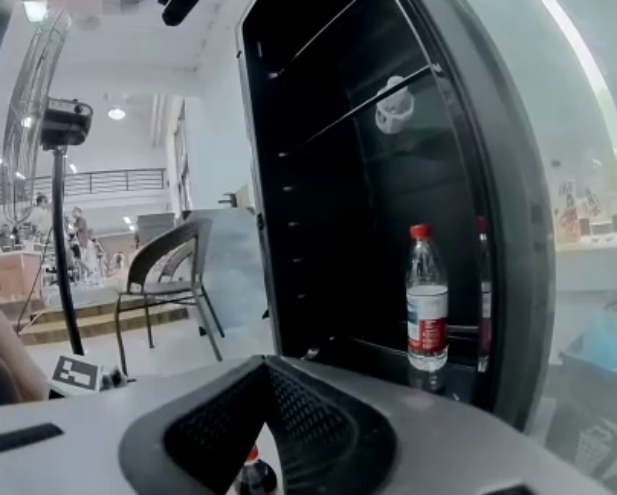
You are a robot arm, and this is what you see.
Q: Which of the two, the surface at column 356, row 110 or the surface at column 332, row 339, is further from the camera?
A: the surface at column 332, row 339
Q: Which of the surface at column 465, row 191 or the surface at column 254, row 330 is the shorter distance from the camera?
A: the surface at column 465, row 191
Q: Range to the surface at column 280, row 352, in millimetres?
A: 418 mm
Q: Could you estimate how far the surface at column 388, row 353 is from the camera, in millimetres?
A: 425 mm
